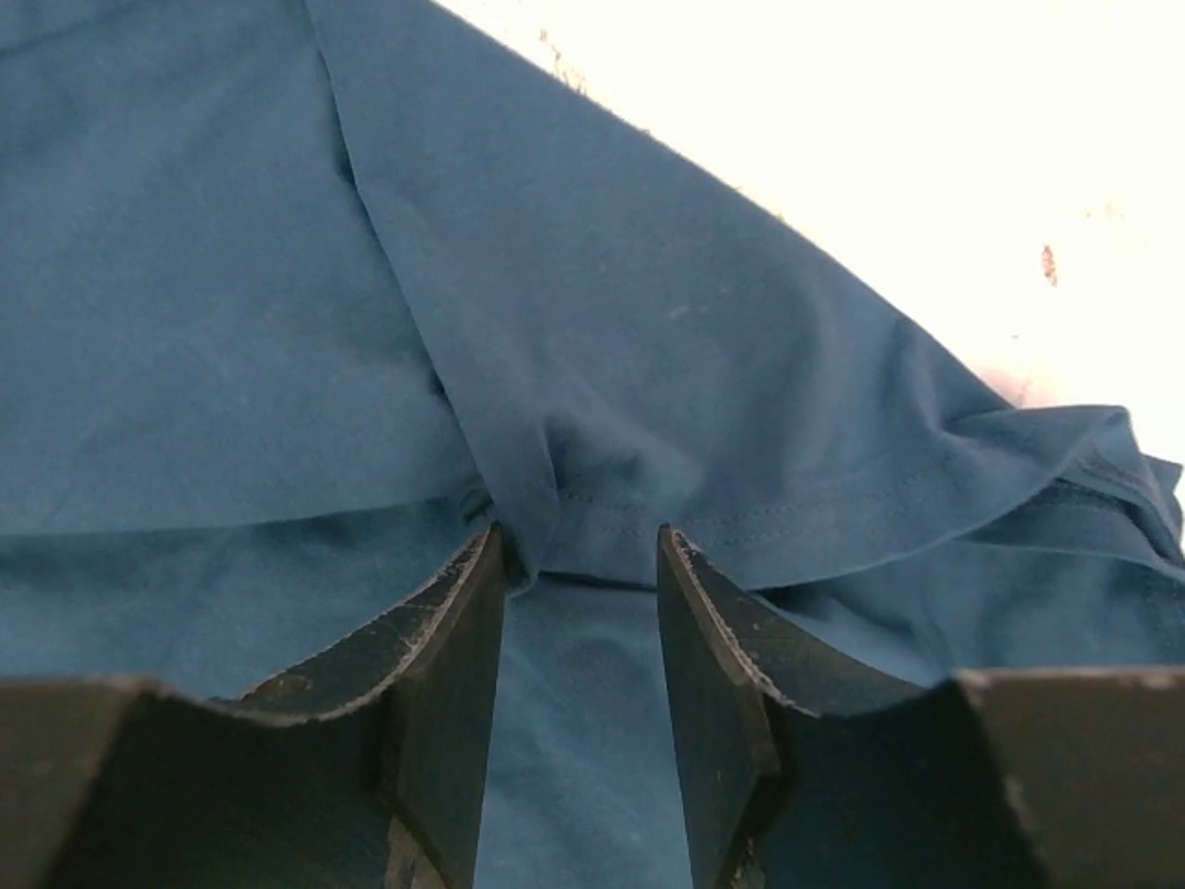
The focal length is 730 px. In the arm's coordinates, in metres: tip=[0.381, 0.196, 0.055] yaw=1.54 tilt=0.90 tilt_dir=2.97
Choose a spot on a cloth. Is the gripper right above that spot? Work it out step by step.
Cloth: at (356, 297)
Where the gripper would land: (561, 534)
Error right in the picture ≈ -0.049 m
Error up in the picture ≈ 0.058 m
Picture right, in the arm's axes = (cos(yaw), sin(yaw)) = (cos(1.54), sin(1.54)) = (0.031, 1.000)
Picture up, in the arm's axes = (-sin(yaw), cos(yaw)) = (-1.000, 0.031)
Move = error right × picture right + error up × picture up = -0.049 × (0.031, 1.000) + 0.058 × (-1.000, 0.031) = (-0.060, -0.047) m
New position = tip + move = (0.381, 0.196) + (-0.060, -0.047) = (0.321, 0.149) m
Distance to move = √((-0.060)² + (-0.047)²) = 0.076 m
Lined up (within 0.02 m)? 0.076 ≥ 0.02, so no
